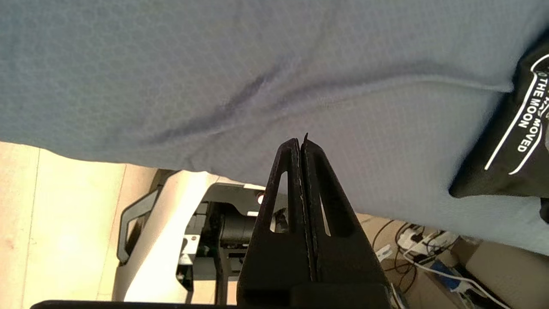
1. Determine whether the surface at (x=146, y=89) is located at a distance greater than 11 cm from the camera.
yes
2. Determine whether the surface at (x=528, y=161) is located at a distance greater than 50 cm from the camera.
no
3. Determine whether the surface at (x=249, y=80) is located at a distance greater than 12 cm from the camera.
yes
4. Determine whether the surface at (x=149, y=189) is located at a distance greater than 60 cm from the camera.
yes
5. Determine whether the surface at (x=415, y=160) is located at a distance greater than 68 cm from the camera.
no
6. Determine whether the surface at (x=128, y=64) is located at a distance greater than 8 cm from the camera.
yes
